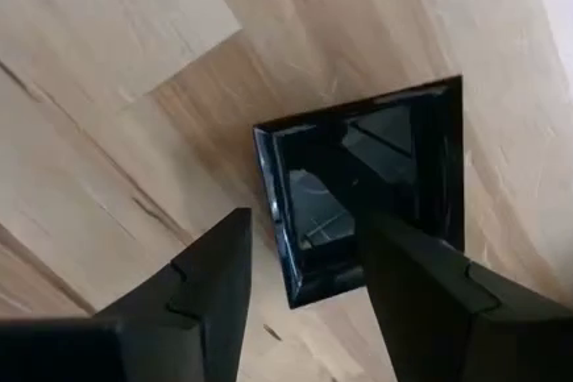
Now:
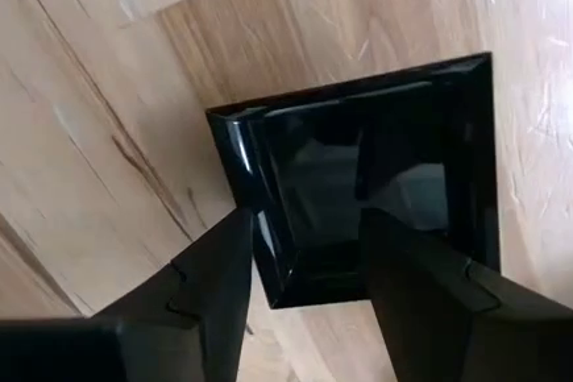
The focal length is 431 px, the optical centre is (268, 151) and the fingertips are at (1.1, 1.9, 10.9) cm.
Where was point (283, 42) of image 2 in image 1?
[261, 94]
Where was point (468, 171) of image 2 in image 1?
[442, 178]
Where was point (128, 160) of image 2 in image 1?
[149, 214]
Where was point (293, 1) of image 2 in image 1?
[263, 59]
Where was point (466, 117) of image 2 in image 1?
[442, 130]
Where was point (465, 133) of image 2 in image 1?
[444, 144]
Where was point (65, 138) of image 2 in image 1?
[96, 207]
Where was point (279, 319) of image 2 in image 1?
[301, 320]
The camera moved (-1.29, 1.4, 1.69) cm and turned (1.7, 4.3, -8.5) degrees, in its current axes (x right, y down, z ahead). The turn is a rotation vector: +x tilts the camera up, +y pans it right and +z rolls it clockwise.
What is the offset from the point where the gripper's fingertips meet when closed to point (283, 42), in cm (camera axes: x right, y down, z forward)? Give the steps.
Same point in image 1: (261, 94)
Lens distortion: small
With the camera's turn undone = (261, 94) rotated by (-1.7, -4.3, 8.5) degrees = (236, 104)
Parallax in y = 104 - 42 = 62 px
Pixels from centre = 104 - 151 = -47 px
Depth = (focal length × move down - pixels from centre × move ahead) / parallax = (431 × 1.4 - (-47) × 1.69) / 62 = (603.4 - (-79.43)) / 62 = 682.83 / 62 = 11.0 cm
Right of the camera = (x - centre x) × depth / focal length = (283 - 268) × 11.0 / 431 = 0.4 cm
Down from the camera = (y - centre y) × depth / focal length = (42 - 151) × 11.0 / 431 = -2.8 cm
Offset = (right, down, depth) - fingertips = (0.4, -2.8, 11.0) - (1.1, 1.9, 10.9) = (-0.7, -4.7, 0.1) cm
If I closed now, would that point be between the fingertips? no
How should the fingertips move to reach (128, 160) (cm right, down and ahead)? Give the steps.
Same point in image 1: (149, 214)
Lens distortion: small
With the camera's turn undone = (149, 214) rotated by (-1.7, -4.3, 8.5) degrees = (104, 208)
Parallax in y = 208 - 160 = 48 px
Pixels from centre = 208 - 151 = 57 px
Depth = (focal length × move down - pixels from centre × move ahead) / parallax = (431 × 1.4 - 57 × 1.69) / 48 = (603.4 - 96.33) / 48 = 507.07 / 48 = 10.6 cm
Right of the camera = (x - centre x) × depth / focal length = (128 - 268) × 10.6 / 431 = -3.4 cm
Down from the camera = (y - centre y) × depth / focal length = (160 - 151) × 10.6 / 431 = 0.2 cm
Offset = (right, down, depth) - fingertips = (-3.4, 0.2, 10.6) - (1.1, 1.9, 10.9) = (-4.5, -1.7, -0.3) cm
If I closed now, would that point be between the fingertips? maybe
